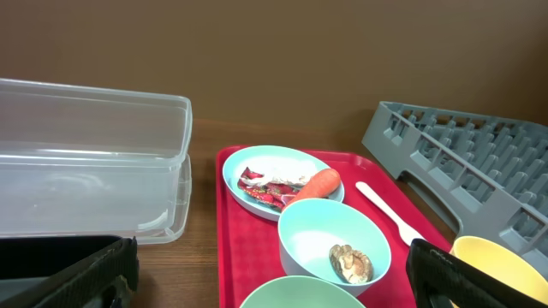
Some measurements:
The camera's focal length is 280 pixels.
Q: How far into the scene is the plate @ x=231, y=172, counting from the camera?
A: Looks like 42.4 centimetres.
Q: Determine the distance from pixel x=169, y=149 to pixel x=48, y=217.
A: About 18.2 centimetres apart.
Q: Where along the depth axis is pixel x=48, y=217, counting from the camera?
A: 29.8 centimetres.
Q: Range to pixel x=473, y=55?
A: 62.4 centimetres from the camera.
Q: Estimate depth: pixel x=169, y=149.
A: Pixel x=169, y=149 sits about 44.4 centimetres away.
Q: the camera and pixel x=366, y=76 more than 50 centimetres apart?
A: Yes
